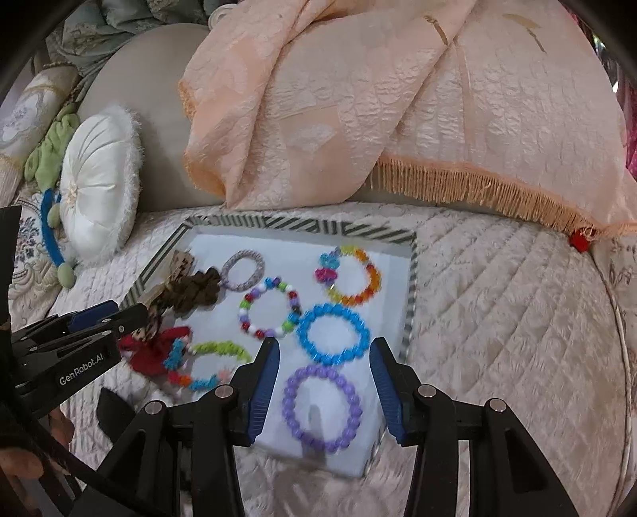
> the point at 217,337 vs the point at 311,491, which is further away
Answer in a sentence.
It would be the point at 217,337.
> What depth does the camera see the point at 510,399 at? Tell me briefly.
About 5.7 inches from the camera.
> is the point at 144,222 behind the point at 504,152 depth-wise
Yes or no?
yes
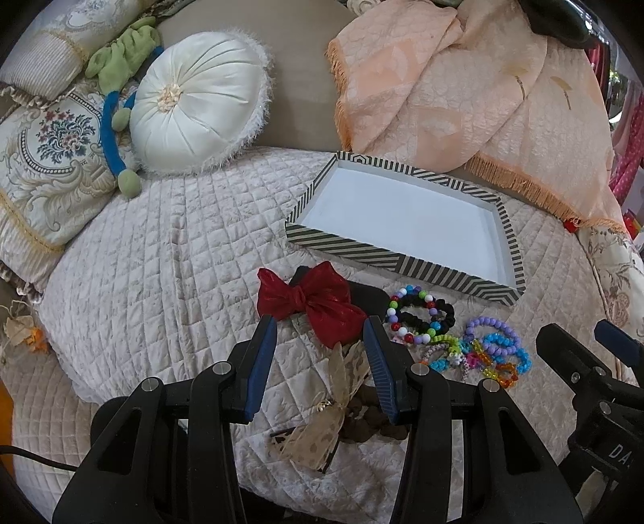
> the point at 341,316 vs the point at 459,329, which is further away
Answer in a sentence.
It would be the point at 459,329.
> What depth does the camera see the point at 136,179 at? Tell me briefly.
About 16.7 inches from the camera.
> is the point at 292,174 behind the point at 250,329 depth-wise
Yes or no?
yes
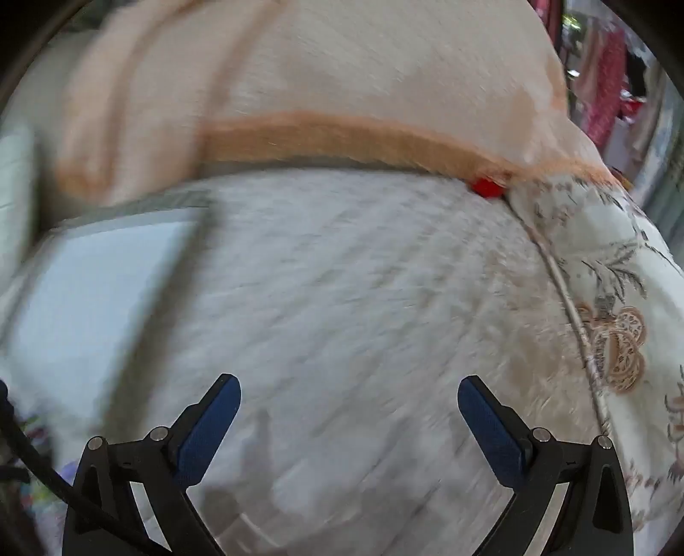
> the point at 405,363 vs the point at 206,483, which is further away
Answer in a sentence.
It would be the point at 405,363.
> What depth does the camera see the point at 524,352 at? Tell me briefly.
About 6.8 inches from the camera.
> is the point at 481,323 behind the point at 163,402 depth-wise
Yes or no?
yes
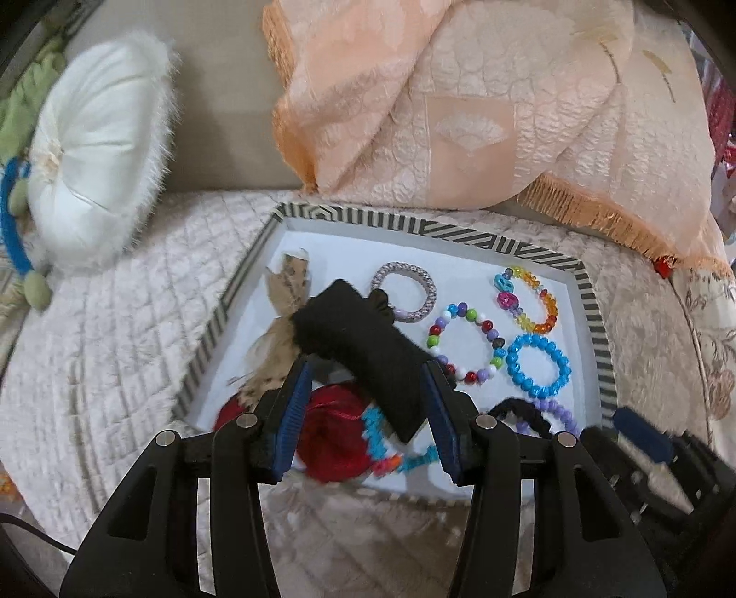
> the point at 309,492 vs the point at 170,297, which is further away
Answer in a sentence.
It would be the point at 170,297.
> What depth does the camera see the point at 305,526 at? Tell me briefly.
About 5.6 inches from the camera.
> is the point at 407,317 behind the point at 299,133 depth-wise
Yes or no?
no
